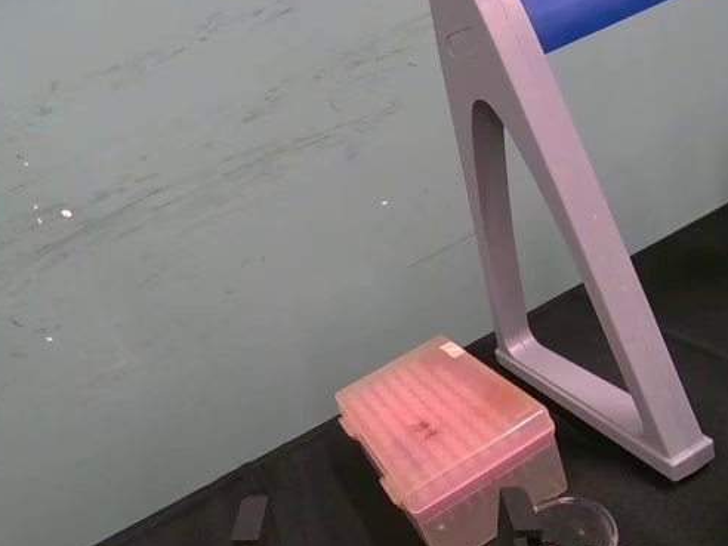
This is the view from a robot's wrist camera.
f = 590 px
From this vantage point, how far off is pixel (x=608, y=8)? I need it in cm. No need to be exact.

roughly 27 centimeters

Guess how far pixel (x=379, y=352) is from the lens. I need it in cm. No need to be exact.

roughly 76 centimeters

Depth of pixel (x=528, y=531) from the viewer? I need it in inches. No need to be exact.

roughly 6 inches

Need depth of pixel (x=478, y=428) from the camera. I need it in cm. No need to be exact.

roughly 27 centimeters

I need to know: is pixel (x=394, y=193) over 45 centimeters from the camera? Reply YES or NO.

YES

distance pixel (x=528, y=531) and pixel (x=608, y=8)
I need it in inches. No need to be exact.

roughly 9 inches

